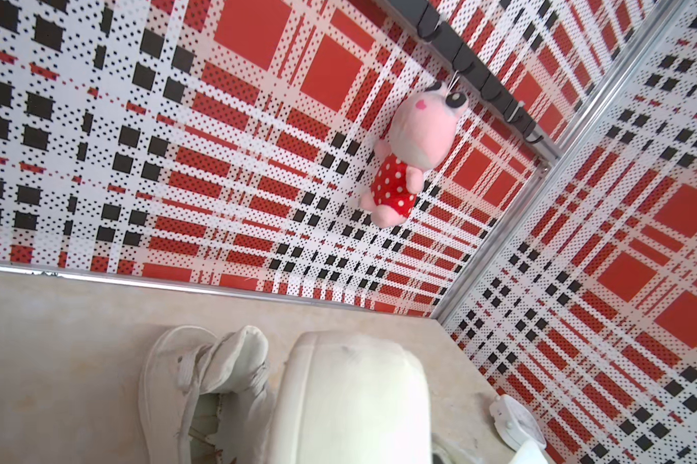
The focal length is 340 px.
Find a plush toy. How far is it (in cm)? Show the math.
Position in the image: (415, 147)
Endpoints: (387, 139), (432, 167)
Apparent span = √((432 - 387)² + (167 - 139)²) = 53 px
Real span ≈ 8.0 cm
Distance from the camera = focal length · real span / apparent span = 340 · 8.0 / 53 = 51.3 cm
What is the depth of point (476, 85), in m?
0.53
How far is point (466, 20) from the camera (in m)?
0.50
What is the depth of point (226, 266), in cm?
58.6
